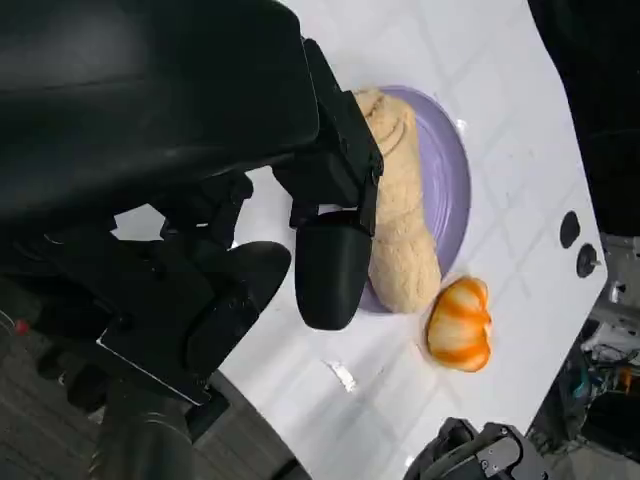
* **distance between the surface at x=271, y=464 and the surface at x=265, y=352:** 0.915 m
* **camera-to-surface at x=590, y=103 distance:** 0.791 m
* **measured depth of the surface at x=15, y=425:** 0.767 m
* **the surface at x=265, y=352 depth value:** 0.317 m
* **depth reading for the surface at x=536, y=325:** 0.584 m
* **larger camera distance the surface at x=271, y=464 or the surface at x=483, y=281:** the surface at x=271, y=464
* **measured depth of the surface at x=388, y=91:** 0.332 m
